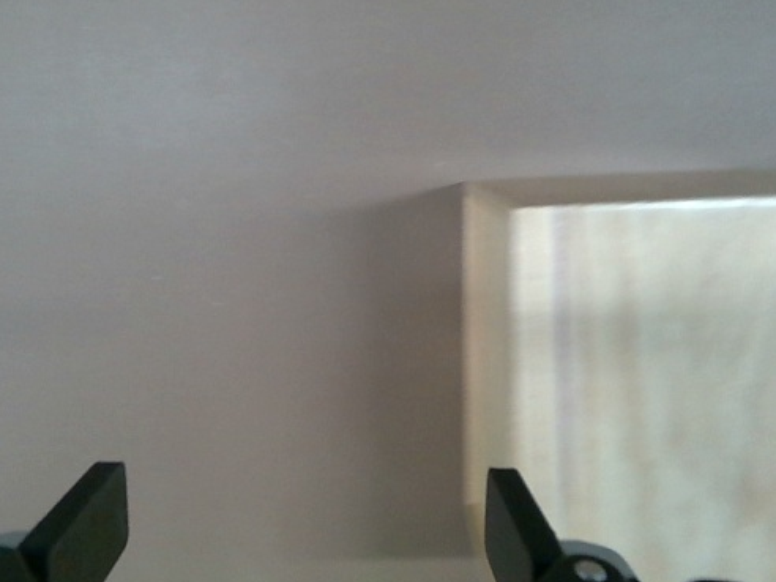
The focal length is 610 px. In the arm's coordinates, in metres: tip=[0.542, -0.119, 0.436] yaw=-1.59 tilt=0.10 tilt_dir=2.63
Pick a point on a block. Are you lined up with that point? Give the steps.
Block: at (653, 319)
Going straight down, the gripper lands at: (356, 255)
Offset right in the picture ≈ 0.196 m
Offset up in the picture ≈ -0.012 m
Picture right, in the arm's axes = (cos(yaw), sin(yaw)) = (cos(-1.59), sin(-1.59)) = (-0.019, -1.000)
Picture up, in the arm's axes = (-sin(yaw), cos(yaw)) = (1.000, -0.019)
Move = offset right * picture right + offset up * picture up = 0.196 * (-0.019, -1.000) + (-0.012) * (1.000, -0.019) = (-0.016, -0.196) m
New position = tip + move = (0.542, -0.119) + (-0.016, -0.196) = (0.526, -0.315) m
Length of the move = sqrt((-0.016)^2 + (-0.196)^2) = 0.197 m
Lined up (within 0.02 m)? 0.197 >= 0.02, so no
